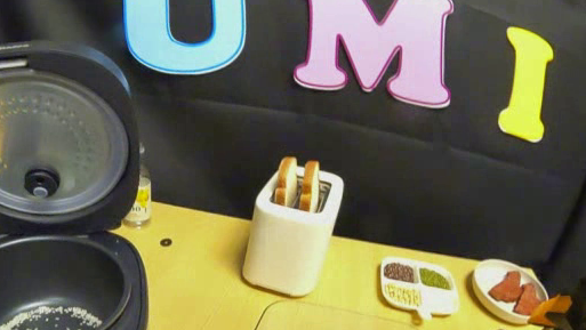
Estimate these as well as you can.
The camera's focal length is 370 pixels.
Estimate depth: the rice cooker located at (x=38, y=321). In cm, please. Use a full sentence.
The distance between the lens and the rice cooker located at (x=38, y=321) is 31.3 cm.
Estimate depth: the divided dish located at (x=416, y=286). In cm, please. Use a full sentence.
The distance between the lens and the divided dish located at (x=416, y=286) is 60.9 cm.
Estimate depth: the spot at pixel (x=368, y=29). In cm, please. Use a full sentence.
The distance between the lens and the spot at pixel (x=368, y=29) is 66.2 cm.
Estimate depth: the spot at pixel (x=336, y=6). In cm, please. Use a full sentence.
The distance between the lens and the spot at pixel (x=336, y=6) is 65.3 cm.
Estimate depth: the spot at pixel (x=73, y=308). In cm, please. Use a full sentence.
The distance between the lens and the spot at pixel (x=73, y=308) is 35.1 cm.
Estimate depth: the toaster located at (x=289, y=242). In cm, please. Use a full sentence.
The distance between the lens and the toaster located at (x=289, y=242) is 50.2 cm.
